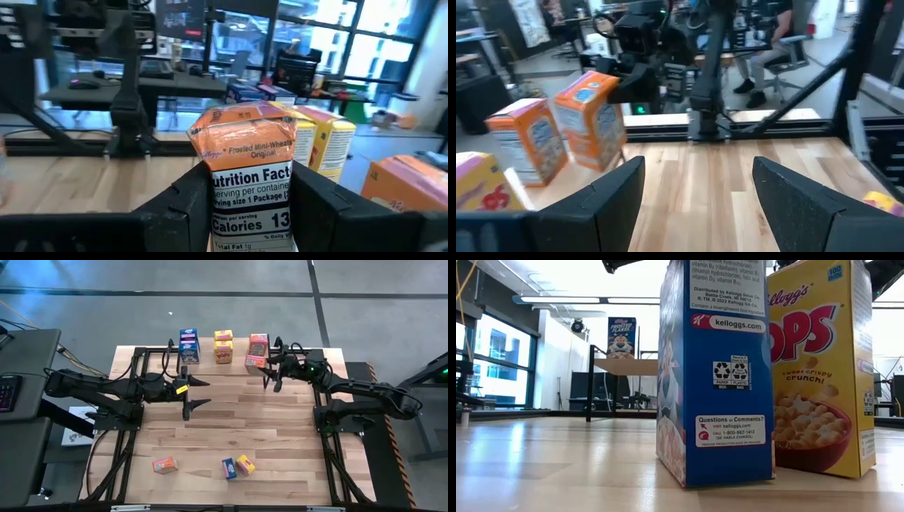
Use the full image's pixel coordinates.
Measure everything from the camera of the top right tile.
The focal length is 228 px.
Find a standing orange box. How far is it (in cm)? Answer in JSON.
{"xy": [526, 140], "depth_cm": 31.2}
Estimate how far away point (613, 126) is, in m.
0.31
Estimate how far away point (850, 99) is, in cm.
58.4
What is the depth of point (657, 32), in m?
0.35
